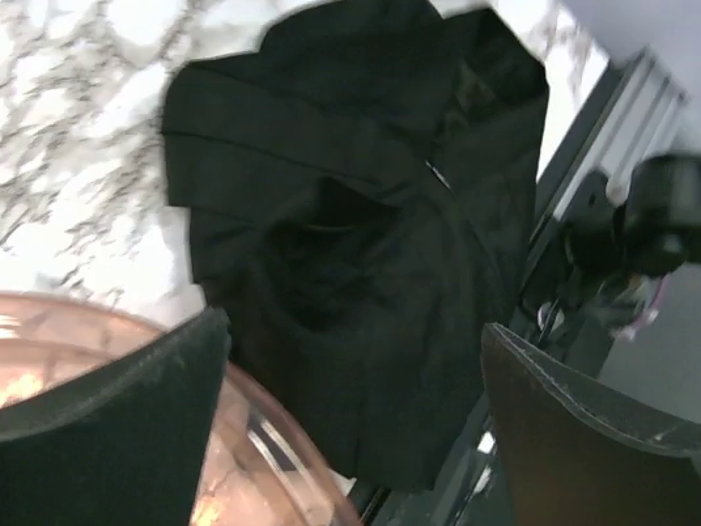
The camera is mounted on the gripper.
Relative to the camera, the surface at [411, 249] sits at a depth of 320mm.
The vector from the surface at [382, 43] to the surface at [7, 233] has a length of 266mm.
The distance from the camera to the surface at [461, 54] is 333mm.
The surface at [9, 204] has a depth from the camera of 318mm.
The range from the camera to the surface at [11, 153] is 324mm.
